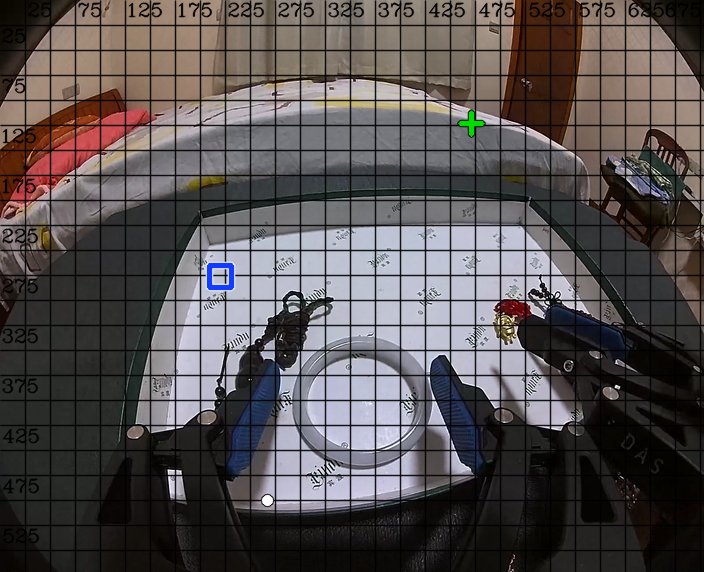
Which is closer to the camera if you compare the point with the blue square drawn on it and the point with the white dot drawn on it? The point with the white dot drawn on it
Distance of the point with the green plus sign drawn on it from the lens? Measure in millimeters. Around 375 millimetres
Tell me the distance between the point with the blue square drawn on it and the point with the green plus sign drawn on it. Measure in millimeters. Around 461 millimetres
